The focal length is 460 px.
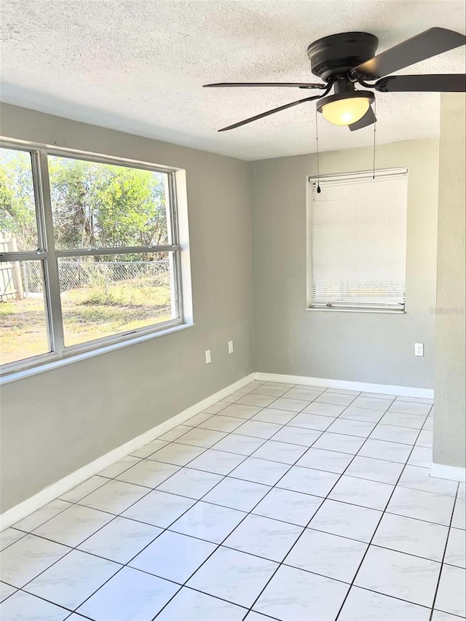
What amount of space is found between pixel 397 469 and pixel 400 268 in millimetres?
1874

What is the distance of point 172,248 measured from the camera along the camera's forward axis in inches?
145

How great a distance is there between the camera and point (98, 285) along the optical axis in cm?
305

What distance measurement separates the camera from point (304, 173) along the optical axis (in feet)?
14.0

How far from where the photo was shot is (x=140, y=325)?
11.3 ft

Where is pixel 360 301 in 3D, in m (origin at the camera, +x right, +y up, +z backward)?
(1.16, 0.08, -4.25)

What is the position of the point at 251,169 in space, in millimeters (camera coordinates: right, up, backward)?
(180, 1368, -4508)

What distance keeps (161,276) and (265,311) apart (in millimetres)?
1399

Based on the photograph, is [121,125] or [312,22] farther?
[121,125]

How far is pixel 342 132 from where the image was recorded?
3389mm

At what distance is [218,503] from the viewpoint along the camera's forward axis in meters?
2.51

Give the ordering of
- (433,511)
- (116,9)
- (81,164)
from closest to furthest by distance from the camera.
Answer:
1. (116,9)
2. (433,511)
3. (81,164)

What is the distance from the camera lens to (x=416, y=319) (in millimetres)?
3973

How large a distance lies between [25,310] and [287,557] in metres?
1.85

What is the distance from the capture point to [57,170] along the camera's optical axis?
8.96 feet

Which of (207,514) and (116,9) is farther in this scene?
(207,514)

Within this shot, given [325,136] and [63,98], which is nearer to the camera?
[63,98]

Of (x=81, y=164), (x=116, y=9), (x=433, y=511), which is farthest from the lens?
(x=81, y=164)

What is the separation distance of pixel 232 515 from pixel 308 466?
0.69 metres

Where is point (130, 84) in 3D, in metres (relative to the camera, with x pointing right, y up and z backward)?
(-0.49, 1.08, -2.21)

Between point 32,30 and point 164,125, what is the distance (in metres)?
1.39

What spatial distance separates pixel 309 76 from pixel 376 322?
247 centimetres

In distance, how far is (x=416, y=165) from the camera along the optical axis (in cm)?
382
